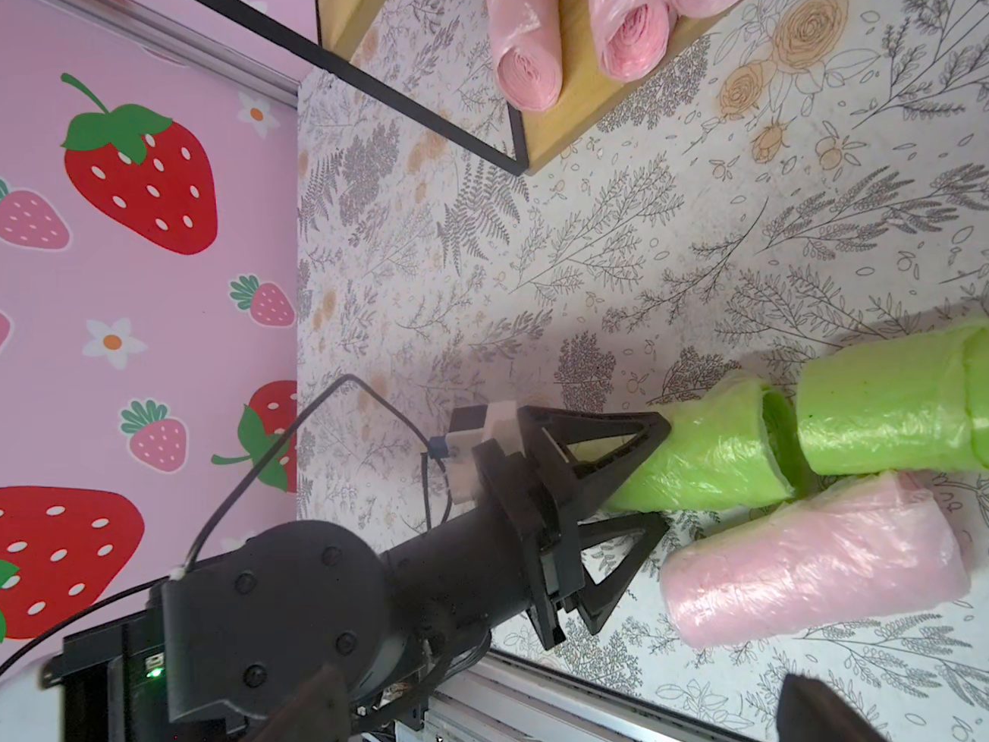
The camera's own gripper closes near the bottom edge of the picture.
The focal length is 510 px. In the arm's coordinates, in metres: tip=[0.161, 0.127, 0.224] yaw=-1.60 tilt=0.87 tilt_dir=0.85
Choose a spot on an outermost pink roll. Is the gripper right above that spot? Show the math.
Outermost pink roll: at (851, 554)
Where the gripper would land: (830, 563)
Gap right in the image ~ 0.008 m
Gap up in the image ~ 0.005 m
Image right, in the arm's axes = (cos(yaw), sin(yaw)) = (cos(-1.60), sin(-1.60)) = (-0.029, -1.000)
Image up, in the arm's axes = (-sin(yaw), cos(yaw)) = (1.000, -0.029)
Move = gap right * image right + gap up * image up = 0.008 * (-0.029, -1.000) + 0.005 * (1.000, -0.029) = (0.005, -0.008) m
Target = tip + move = (0.161, 0.127) + (0.005, -0.008) = (0.166, 0.119) m
Distance to move = sqrt(0.005**2 + (-0.008)**2) = 0.009 m
Lined up (within 0.02 m)? 0.009 < 0.02, so yes
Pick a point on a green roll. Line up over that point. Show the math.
Green roll: at (729, 460)
Where the gripper would land: (830, 563)
Gap right in the image ~ -0.044 m
Gap up in the image ~ 0.042 m
Image right, in the arm's axes = (cos(yaw), sin(yaw)) = (cos(-1.60), sin(-1.60)) = (-0.029, -1.000)
Image up, in the arm's axes = (-sin(yaw), cos(yaw)) = (1.000, -0.029)
Move = gap right * image right + gap up * image up = -0.044 * (-0.029, -1.000) + 0.042 * (1.000, -0.029) = (0.043, 0.043) m
Target = tip + move = (0.161, 0.127) + (0.043, 0.043) = (0.204, 0.170) m
Distance to move = sqrt(0.043**2 + 0.043**2) = 0.061 m
Lined up before the move (within 0.02 m)? 0.061 >= 0.02, so no
